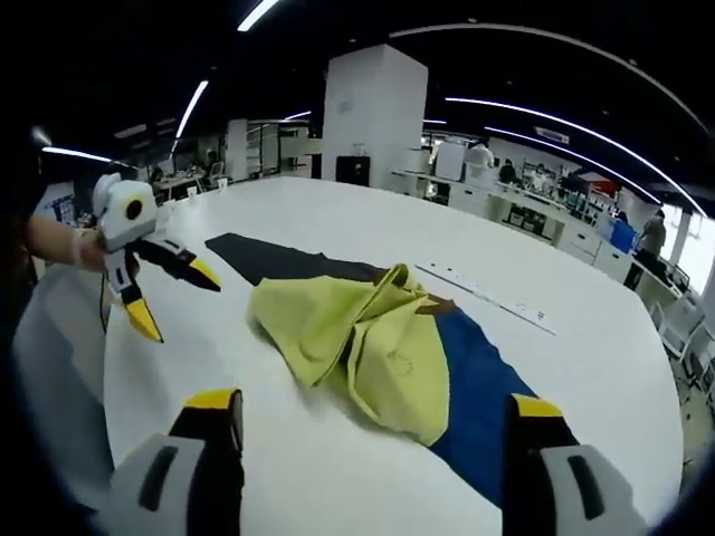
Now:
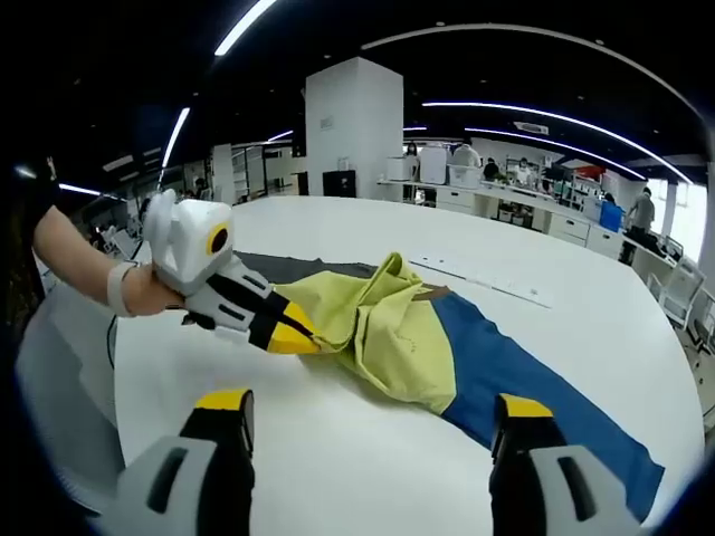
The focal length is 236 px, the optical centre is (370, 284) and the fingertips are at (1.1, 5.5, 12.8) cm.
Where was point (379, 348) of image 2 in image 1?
[372, 371]
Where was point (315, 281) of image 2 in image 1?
[313, 286]
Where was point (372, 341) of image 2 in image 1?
[366, 362]
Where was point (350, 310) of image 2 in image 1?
[347, 324]
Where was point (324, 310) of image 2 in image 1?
[319, 319]
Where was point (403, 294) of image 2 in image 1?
[406, 308]
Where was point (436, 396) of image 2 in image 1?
[426, 428]
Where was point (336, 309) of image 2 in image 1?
[332, 319]
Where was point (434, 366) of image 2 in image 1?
[428, 394]
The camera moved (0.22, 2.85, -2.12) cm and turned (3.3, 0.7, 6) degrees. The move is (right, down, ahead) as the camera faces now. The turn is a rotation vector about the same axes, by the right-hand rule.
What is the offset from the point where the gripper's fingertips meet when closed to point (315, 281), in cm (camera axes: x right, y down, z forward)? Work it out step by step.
Same point in image 1: (313, 286)
Lens distortion: small
Without the rotation = (313, 286) rotated by (-3.3, -0.7, -6) degrees = (311, 306)
Shift in y = 306 - 281 = 25 px
Pixels from centre = 306 - 284 = 22 px
Depth = (focal length * move down - pixels from centre * move ahead) / shift = (236 * 2.85 - 22 * (-2.12)) / 25 = (672.6 - (-46.64)) / 25 = 719.24 / 25 = 28.8 cm
Right of the camera: about -6.9 cm
Down from the camera: about -0.3 cm
Offset = (right, down, depth) - fingertips = (-6.9, -0.3, 28.8) - (1.1, 5.5, 12.8) = (-8.0, -5.8, 16.0) cm
Is that point where the fingertips would close? no
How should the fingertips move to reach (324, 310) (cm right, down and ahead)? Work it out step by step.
Same point in image 1: (319, 319)
Lens distortion: small
Without the rotation = (319, 319) rotated by (-3.3, -0.7, -6) degrees = (320, 339)
Shift in y = 339 - 310 = 29 px
Pixels from centre = 339 - 284 = 55 px
Depth = (focal length * move down - pixels from centre * move ahead) / shift = (236 * 2.85 - 55 * (-2.12)) / 29 = (672.6 - (-116.6)) / 29 = 789.2 / 29 = 27.2 cm
Right of the camera = (x - centre x) * depth / focal length = (324 - 370) * 27.2 / 236 = -5.3 cm
Down from the camera = (y - centre y) * depth / focal length = (310 - 284) * 27.2 / 236 = 3.0 cm
Offset = (right, down, depth) - fingertips = (-5.3, 3.0, 27.2) - (1.1, 5.5, 12.8) = (-6.4, -2.5, 14.4) cm
Is that point where the fingertips would close? no
